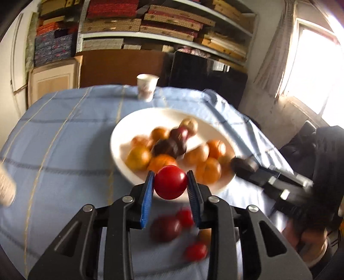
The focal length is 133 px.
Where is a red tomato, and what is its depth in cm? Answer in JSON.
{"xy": [170, 182], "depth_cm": 11.3}
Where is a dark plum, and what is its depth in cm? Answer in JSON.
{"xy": [166, 228], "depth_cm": 12.7}
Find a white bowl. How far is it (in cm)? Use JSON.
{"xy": [120, 159], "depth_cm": 19.5}
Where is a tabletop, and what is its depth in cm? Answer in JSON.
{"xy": [64, 151], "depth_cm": 20.7}
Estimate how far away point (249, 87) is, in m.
1.353
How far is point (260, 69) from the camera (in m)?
1.117
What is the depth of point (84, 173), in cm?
18.8
